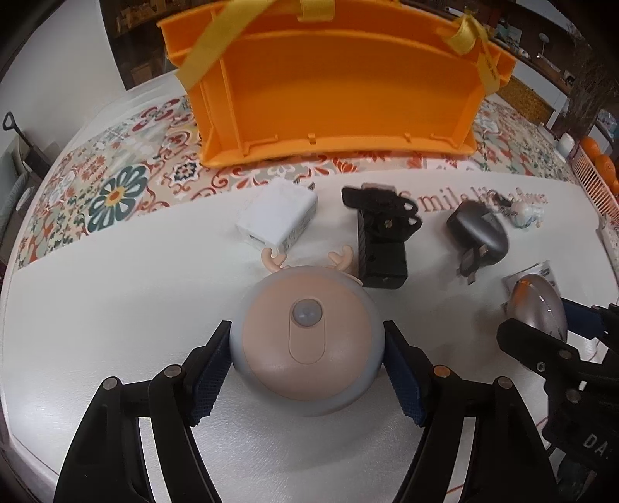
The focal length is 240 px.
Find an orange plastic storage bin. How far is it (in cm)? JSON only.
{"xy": [375, 77], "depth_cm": 13.8}
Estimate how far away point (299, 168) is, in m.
0.20
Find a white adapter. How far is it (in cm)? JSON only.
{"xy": [274, 221], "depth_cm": 14.3}
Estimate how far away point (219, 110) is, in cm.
14.6
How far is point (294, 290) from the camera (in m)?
0.10
